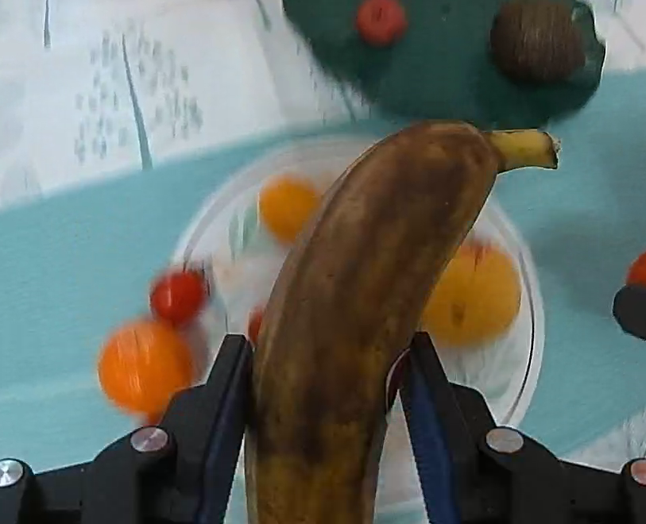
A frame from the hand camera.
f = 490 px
- What's the depth of the surface at (23,271) in this frame? Round it. Spell it out.
- Twenty-four centimetres
- What's the depth of the surface at (303,18) in this frame? Round it. Spell it out.
- Twenty-eight centimetres
- How distant is the surface at (190,413) from the surface at (44,522)? Round it. Spell it out.
- Four centimetres
